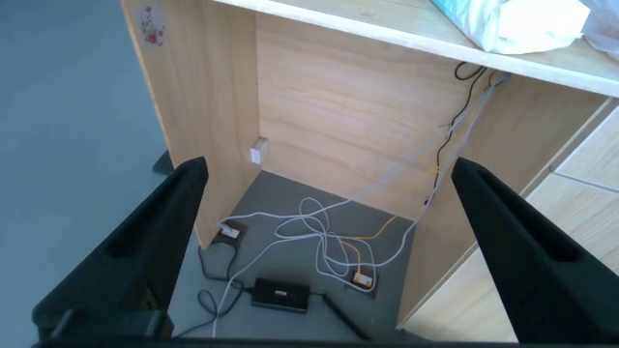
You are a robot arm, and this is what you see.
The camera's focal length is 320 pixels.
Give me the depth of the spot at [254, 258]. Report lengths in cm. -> Depth: 126.3 centimeters.
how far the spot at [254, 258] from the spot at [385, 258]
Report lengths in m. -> Approximately 0.519 meters.
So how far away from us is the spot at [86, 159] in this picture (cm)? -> Somewhere near 156.1 centimeters.
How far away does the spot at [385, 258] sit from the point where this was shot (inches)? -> Estimated at 50.3 inches.
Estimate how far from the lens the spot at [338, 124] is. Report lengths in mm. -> Roughly 1172 millimeters from the viewpoint.
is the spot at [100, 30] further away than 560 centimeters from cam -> no
